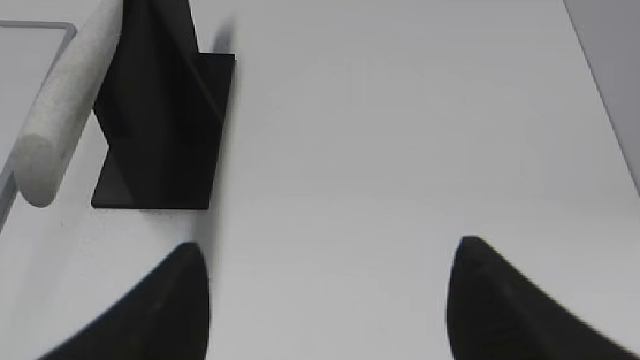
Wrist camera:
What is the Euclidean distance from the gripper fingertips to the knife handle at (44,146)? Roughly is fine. 16 cm
